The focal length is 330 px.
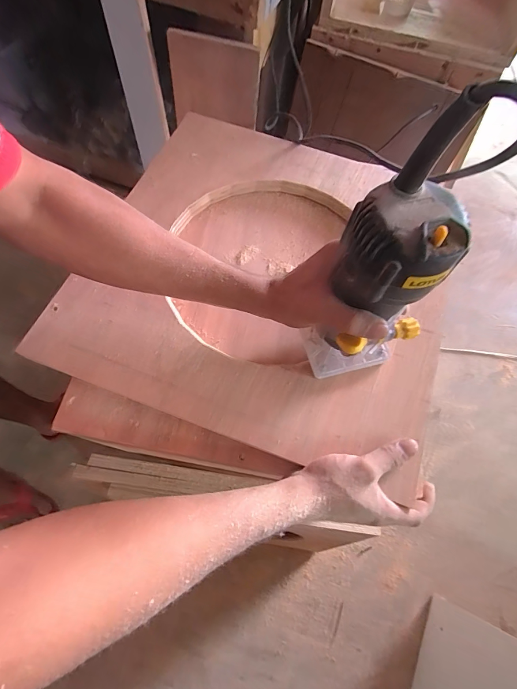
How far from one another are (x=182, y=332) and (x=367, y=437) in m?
0.235

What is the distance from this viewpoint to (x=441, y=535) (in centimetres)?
93.8

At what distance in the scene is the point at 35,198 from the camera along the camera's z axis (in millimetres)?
278

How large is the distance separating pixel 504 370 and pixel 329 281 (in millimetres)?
1170

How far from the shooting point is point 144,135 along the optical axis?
0.816 m

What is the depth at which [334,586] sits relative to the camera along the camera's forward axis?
872 mm

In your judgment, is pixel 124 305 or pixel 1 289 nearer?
pixel 124 305

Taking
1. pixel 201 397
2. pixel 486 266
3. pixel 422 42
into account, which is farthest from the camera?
pixel 486 266

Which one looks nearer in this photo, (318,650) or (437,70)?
(437,70)

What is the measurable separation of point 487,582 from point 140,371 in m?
1.120

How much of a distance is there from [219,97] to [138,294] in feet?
1.926

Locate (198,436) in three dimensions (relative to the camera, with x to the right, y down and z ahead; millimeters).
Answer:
(-65, 100, 360)

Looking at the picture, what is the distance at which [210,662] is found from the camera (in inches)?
31.21

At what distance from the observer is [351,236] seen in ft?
0.751

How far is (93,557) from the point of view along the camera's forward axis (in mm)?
185

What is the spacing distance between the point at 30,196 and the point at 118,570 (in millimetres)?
289

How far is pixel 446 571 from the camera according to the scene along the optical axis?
0.906 metres

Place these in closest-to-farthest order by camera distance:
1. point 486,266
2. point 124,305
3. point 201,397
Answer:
1. point 201,397
2. point 124,305
3. point 486,266

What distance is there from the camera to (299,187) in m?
0.487

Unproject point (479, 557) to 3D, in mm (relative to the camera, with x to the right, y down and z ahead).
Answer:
(621, 597, 930)

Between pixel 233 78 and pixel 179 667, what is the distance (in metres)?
1.340

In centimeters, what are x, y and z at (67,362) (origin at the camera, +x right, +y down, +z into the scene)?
(-20.9, 1.9, 36.0)

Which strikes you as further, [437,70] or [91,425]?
[437,70]
